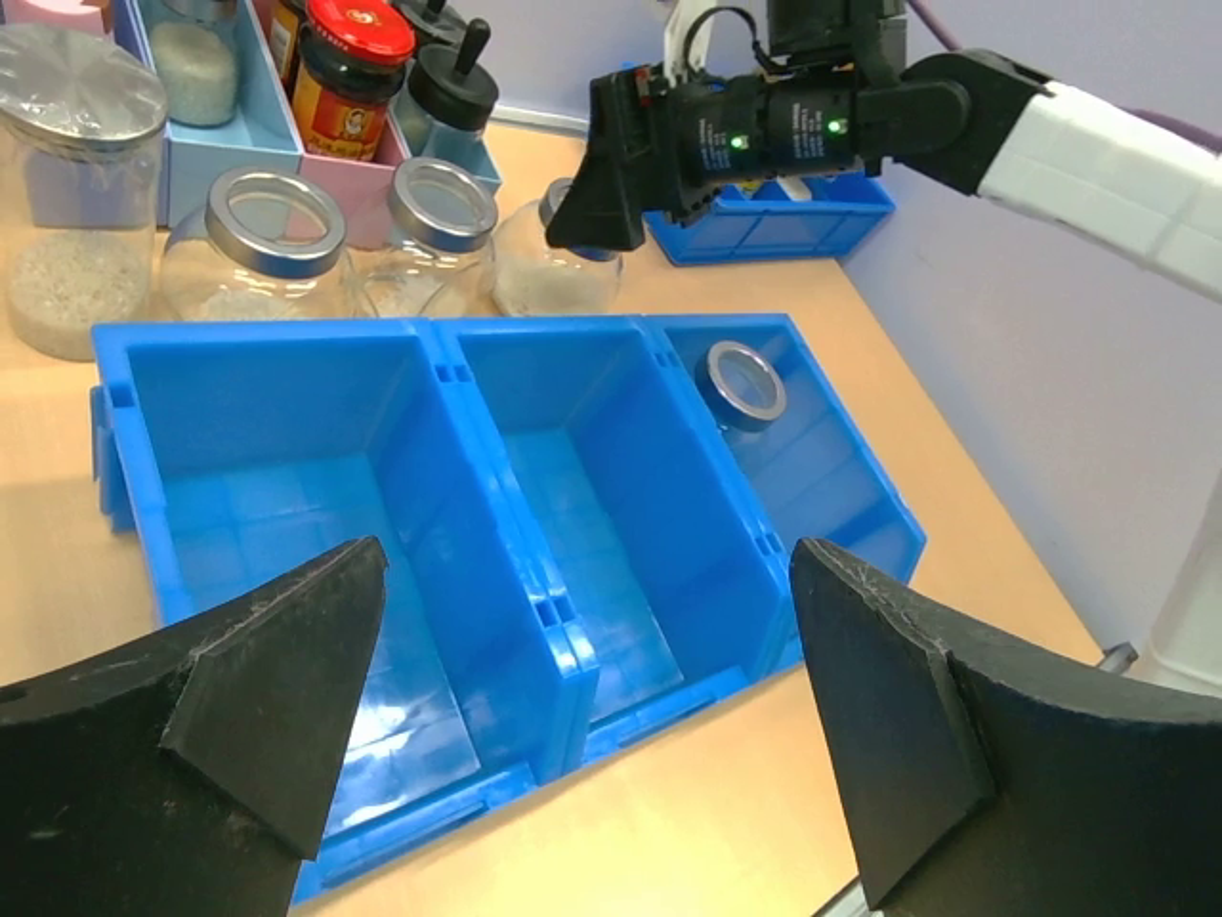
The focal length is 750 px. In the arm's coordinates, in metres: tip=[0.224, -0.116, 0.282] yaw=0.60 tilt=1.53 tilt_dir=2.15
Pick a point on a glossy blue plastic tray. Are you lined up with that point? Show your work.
Glossy blue plastic tray: pixel (587, 543)
Going straight down, the gripper lands at: (319, 816)
Error right in the picture ~ 0.136 m
Error up in the picture ~ 0.186 m
Picture right, in the arm's axes = (cos(yaw), sin(yaw)) = (cos(0.60), sin(0.60)) = (0.825, 0.565)
Picture up, in the arm's axes = (-sin(yaw), cos(yaw)) = (-0.565, 0.825)
Move = error right * picture right + error up * picture up = 0.136 * (0.825, 0.565) + 0.186 * (-0.565, 0.825) = (0.007, 0.230) m
Target = tip + move = (0.224, -0.116) + (0.007, 0.230) = (0.231, 0.114) m
Length of the move = sqrt(0.007**2 + 0.230**2) = 0.230 m
Lined up (within 0.02 m)? 0.230 >= 0.02, so no
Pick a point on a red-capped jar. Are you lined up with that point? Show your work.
Red-capped jar: pixel (358, 42)
Going straight down, the gripper lands at: (319, 816)
Error right in the picture ~ -0.094 m (measured parallel to the ground, though from here the point appears right of the landing spot)
Error up in the picture ~ 0.394 m
Picture right, in the arm's axes = (cos(yaw), sin(yaw)) = (cos(0.60), sin(0.60)) = (0.825, 0.565)
Picture up, in the arm's axes = (-sin(yaw), cos(yaw)) = (-0.565, 0.825)
Move = error right * picture right + error up * picture up = -0.094 * (0.825, 0.565) + 0.394 * (-0.565, 0.825) = (-0.300, 0.272) m
Target = tip + move = (0.224, -0.116) + (-0.300, 0.272) = (-0.076, 0.156) m
Length of the move = sqrt((-0.300)**2 + 0.272**2) = 0.405 m
Lined up (within 0.02 m)? 0.405 >= 0.02, so no
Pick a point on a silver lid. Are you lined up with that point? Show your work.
Silver lid: pixel (443, 209)
Going straight down, the gripper lands at: (319, 816)
Error right in the picture ~ -0.019 m (measured parallel to the ground, though from here the point appears right of the landing spot)
Error up in the picture ~ 0.325 m
Picture right, in the arm's axes = (cos(yaw), sin(yaw)) = (cos(0.60), sin(0.60)) = (0.825, 0.565)
Picture up, in the arm's axes = (-sin(yaw), cos(yaw)) = (-0.565, 0.825)
Move = error right * picture right + error up * picture up = -0.019 * (0.825, 0.565) + 0.325 * (-0.565, 0.825) = (-0.199, 0.257) m
Target = tip + move = (0.224, -0.116) + (-0.199, 0.257) = (0.025, 0.141) m
Length of the move = sqrt((-0.199)**2 + 0.257**2) = 0.325 m
Lined up (within 0.02 m)? 0.325 >= 0.02, so no
